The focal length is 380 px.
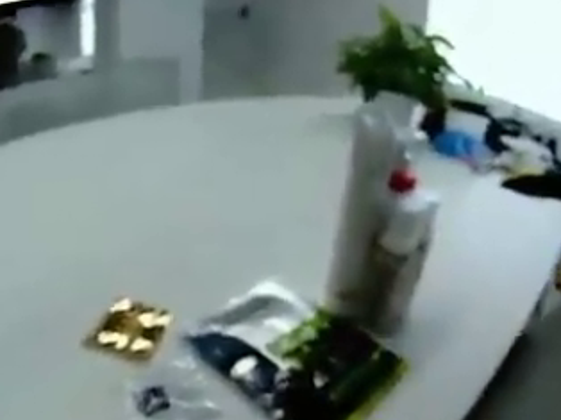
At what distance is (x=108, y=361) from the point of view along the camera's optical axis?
0.254 metres

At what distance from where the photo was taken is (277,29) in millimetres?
2897

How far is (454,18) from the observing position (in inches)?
78.93

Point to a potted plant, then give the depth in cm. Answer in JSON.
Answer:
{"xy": [402, 56], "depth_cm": 99.6}

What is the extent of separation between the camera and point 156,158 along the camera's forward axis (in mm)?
700

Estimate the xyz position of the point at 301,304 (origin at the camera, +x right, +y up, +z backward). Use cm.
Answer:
(1.9, -8.5, -33.8)

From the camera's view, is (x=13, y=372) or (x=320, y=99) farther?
(x=320, y=99)

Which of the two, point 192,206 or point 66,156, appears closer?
point 192,206

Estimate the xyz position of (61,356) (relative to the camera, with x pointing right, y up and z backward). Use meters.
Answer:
(-0.176, -0.112, -0.251)

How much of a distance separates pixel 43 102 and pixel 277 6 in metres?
2.306

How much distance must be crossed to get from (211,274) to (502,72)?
2285mm

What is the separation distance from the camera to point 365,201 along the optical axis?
270 mm

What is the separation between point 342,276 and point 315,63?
109.04 inches

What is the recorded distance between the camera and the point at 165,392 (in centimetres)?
23.7

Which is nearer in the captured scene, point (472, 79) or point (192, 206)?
point (192, 206)

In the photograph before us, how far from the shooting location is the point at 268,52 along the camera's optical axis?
9.928 feet

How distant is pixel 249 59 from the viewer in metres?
3.165

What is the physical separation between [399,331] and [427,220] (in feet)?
0.351
